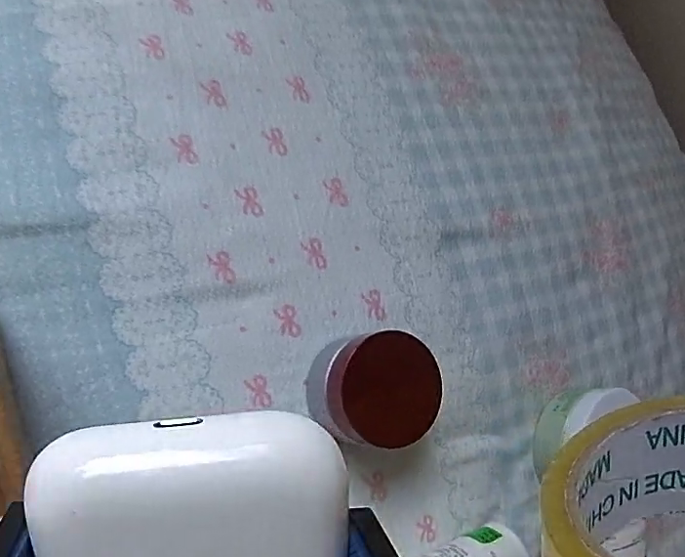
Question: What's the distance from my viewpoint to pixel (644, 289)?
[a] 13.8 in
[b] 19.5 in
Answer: [b] 19.5 in

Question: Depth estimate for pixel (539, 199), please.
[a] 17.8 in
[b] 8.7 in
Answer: [a] 17.8 in

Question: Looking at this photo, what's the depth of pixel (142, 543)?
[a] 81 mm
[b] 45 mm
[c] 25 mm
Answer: [a] 81 mm

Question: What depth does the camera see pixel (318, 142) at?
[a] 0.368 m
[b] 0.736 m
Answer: [a] 0.368 m

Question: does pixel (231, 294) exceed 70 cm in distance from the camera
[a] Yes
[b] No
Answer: [b] No

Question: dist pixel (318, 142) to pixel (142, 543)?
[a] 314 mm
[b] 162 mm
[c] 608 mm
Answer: [a] 314 mm

